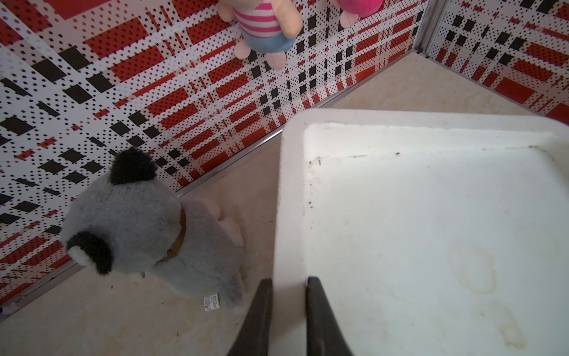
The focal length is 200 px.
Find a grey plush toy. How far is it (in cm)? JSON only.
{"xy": [131, 230], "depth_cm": 21.2}
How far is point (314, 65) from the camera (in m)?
0.489
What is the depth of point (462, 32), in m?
0.526
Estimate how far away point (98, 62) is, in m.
0.266
